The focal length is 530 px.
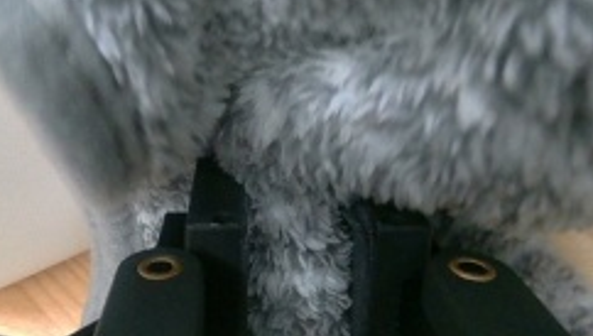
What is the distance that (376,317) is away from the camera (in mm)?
82

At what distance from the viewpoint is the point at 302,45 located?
7.8 cm

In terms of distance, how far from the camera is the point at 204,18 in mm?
76

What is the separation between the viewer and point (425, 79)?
0.075 m

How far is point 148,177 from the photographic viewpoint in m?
0.088

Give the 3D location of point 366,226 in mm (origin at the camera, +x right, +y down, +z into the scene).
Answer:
(10, 9, 80)

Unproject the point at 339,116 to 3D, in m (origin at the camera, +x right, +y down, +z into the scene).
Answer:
(0.006, -0.007, 0.077)

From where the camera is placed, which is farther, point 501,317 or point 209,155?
point 209,155

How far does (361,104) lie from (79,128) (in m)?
0.043

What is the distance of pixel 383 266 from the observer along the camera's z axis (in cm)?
7.9

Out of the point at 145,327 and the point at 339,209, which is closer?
the point at 145,327

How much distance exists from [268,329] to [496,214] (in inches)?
1.53

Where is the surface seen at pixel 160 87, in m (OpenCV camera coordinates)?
(-0.020, -0.012, 0.078)

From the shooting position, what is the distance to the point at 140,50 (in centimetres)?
7.4

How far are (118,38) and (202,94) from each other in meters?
0.015

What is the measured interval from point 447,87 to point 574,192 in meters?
0.023

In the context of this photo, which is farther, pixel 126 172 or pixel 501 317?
pixel 126 172

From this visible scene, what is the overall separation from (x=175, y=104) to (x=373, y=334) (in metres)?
0.046

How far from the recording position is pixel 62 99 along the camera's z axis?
0.076 metres

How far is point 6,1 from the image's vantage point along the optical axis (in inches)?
2.81
